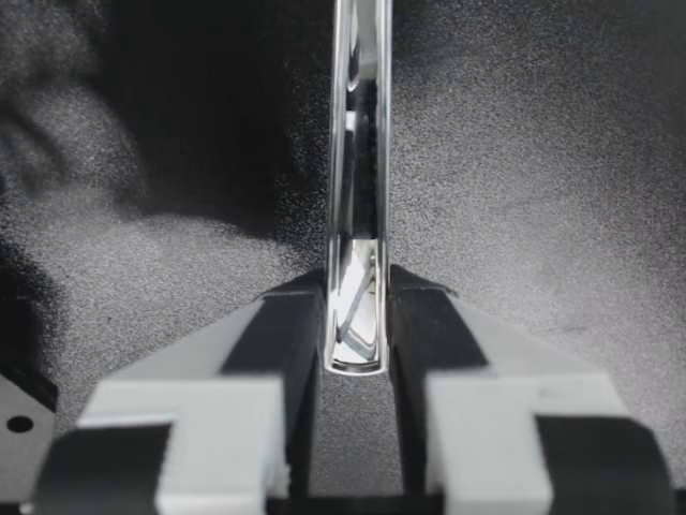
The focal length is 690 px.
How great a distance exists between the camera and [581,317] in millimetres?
229

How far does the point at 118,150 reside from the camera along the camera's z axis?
149 millimetres

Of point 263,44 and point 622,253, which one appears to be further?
point 622,253

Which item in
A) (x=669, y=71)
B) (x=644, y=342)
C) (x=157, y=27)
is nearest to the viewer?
(x=157, y=27)

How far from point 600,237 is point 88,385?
0.507 feet

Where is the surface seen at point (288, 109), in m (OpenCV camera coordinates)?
(-0.017, -0.033, 0.156)

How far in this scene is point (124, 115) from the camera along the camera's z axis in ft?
0.476

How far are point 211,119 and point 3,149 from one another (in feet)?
0.141

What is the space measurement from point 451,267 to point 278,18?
0.088 metres

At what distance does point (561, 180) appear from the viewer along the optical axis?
0.634 ft

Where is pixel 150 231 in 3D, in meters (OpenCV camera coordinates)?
(-0.051, -0.005, 0.162)

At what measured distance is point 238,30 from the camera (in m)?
0.143

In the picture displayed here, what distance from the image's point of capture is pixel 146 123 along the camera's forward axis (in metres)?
0.147

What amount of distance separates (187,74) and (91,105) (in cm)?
2.1

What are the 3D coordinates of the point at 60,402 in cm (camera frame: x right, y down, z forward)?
(-8.1, 4.0, 18.2)

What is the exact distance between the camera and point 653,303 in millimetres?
237

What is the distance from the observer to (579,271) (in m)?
0.216

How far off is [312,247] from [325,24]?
2.26 inches

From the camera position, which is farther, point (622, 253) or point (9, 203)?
point (622, 253)

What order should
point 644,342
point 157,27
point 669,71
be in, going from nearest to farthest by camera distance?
point 157,27, point 669,71, point 644,342

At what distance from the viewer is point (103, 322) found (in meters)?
0.172
